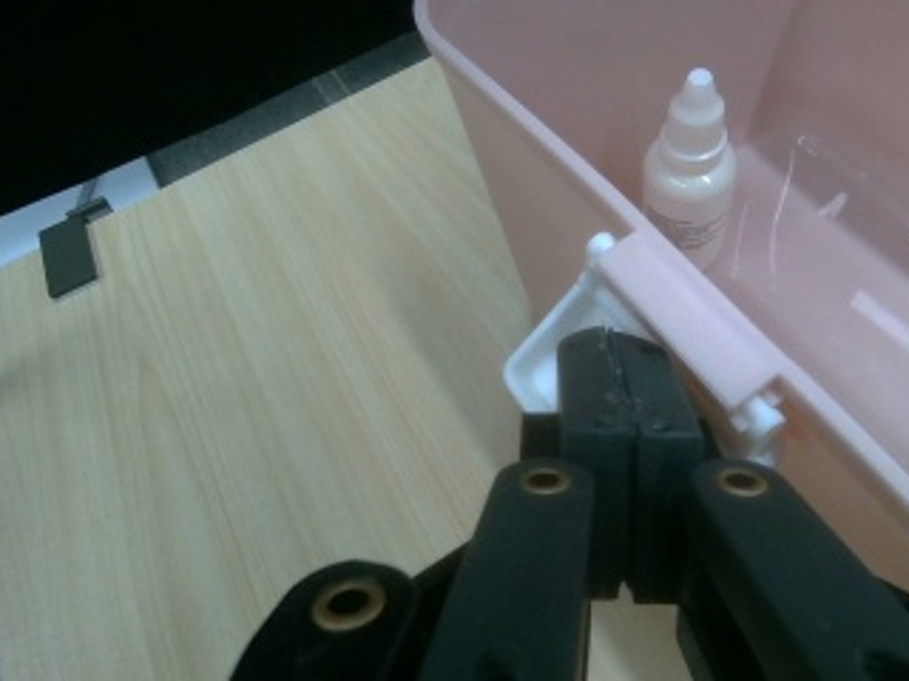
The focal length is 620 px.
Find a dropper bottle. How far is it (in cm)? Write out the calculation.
Pixel: (688, 163)
Edges: (644, 153), (735, 176)
Apparent size = sqrt((735 - 644)**2 + (176 - 153)**2) = 94 px
Physical size ~ 3.0 cm
Distance = focal length * physical size / apparent size = 620 * 3.0 / 94 = 19.8 cm
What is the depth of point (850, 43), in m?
0.224
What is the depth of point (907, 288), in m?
0.229
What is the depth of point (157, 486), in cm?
22.5
